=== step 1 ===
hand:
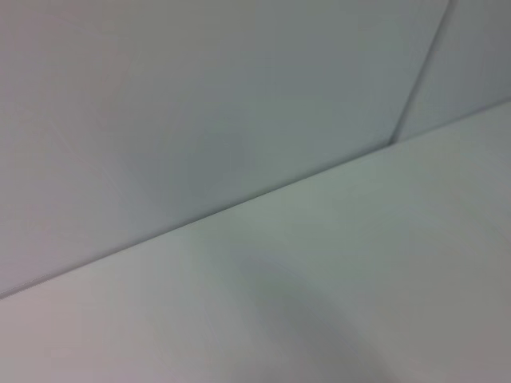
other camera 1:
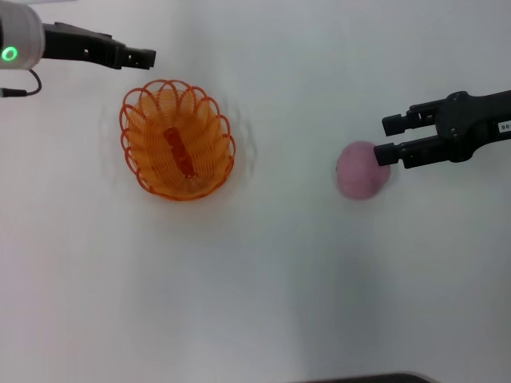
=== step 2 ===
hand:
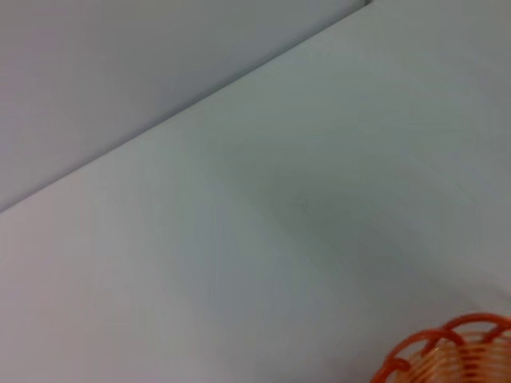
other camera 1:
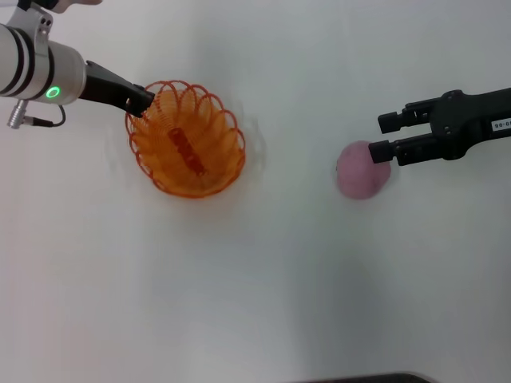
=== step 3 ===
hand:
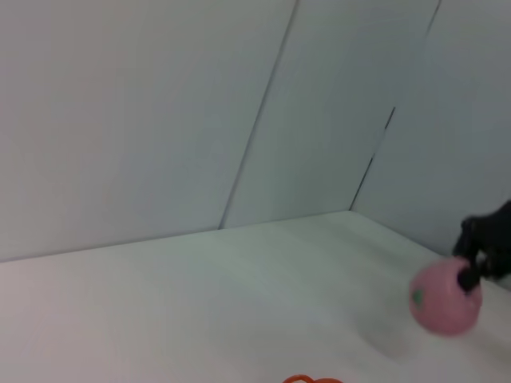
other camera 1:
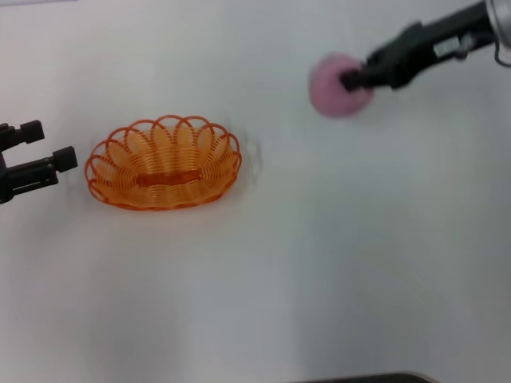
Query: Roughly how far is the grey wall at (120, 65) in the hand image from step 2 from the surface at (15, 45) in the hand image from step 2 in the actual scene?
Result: 5.9cm.
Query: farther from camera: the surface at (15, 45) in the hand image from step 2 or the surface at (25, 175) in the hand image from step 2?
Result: The surface at (25, 175) in the hand image from step 2.
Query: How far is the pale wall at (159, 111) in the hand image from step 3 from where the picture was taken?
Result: 48.9cm.
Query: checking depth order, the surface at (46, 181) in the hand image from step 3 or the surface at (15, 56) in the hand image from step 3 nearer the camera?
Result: The surface at (15, 56) in the hand image from step 3.
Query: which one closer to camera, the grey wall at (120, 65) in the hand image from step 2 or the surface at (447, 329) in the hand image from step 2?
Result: The surface at (447, 329) in the hand image from step 2.
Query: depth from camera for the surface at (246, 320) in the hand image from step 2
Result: 23.8cm.
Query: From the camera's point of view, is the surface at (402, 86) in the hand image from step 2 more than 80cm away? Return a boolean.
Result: False
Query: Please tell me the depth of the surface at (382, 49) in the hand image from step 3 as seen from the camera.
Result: 75.8cm.
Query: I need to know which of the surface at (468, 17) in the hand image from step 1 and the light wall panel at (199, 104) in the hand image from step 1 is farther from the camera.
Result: The surface at (468, 17) in the hand image from step 1.
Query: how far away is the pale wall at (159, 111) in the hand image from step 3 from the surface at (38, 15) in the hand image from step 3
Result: 15.1cm.
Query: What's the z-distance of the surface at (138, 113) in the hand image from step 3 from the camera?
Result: 47.2cm.
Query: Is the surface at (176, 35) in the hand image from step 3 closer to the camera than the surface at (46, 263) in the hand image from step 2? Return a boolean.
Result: False
